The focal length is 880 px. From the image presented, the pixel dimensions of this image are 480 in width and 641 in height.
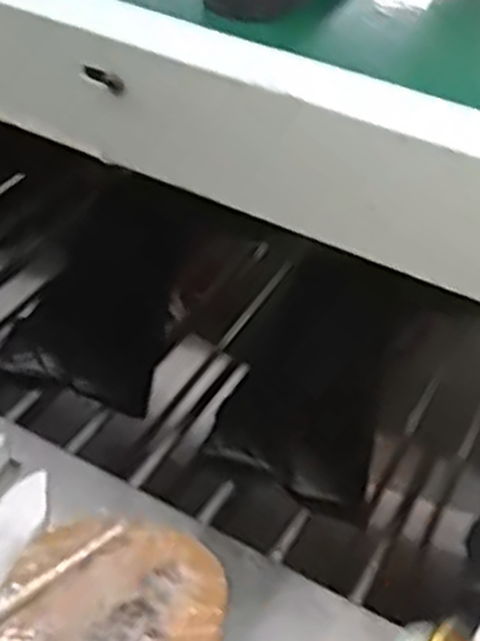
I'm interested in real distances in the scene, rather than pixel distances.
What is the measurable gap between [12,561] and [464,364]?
61.4cm

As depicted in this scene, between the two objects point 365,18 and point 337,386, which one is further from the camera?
point 337,386

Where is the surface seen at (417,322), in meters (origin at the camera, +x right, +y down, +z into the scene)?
(0.165, 0.001, 0.824)

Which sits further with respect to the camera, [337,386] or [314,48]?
[337,386]

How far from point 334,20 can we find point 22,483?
1.310ft

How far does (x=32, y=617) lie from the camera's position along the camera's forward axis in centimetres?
58.0

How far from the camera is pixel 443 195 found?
409mm

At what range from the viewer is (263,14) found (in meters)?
0.518

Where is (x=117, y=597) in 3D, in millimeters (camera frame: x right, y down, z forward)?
(-81, 183, 593)

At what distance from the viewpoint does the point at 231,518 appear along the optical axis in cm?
93.4

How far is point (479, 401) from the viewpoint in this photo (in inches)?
41.64

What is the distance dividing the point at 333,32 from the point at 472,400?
0.620 metres

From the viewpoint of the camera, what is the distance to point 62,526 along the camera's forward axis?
2.106 feet

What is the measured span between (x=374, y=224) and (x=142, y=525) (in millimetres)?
307

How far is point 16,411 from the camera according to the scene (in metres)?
0.763

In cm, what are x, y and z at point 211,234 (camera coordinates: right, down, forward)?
(-2.7, -8.1, 81.9)

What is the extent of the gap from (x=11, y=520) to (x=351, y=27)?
40.5cm

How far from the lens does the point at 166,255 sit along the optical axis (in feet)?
2.620

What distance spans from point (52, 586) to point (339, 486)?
32.8cm

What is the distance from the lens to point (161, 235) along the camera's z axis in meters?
0.796
